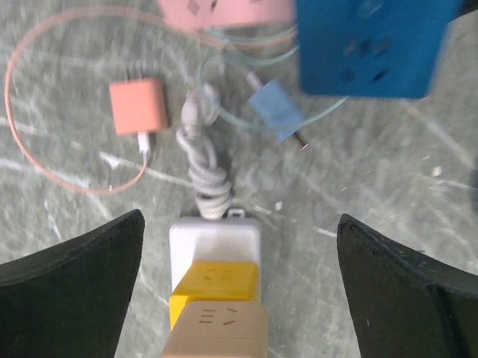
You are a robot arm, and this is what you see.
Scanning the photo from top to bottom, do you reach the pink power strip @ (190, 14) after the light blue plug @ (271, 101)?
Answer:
No.
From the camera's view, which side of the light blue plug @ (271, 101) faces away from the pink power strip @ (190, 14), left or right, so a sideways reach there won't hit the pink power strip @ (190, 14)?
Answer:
Right.
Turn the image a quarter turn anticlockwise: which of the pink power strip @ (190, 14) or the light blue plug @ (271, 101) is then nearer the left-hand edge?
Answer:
The pink power strip.
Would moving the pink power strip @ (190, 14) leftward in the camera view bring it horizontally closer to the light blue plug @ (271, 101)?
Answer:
No.
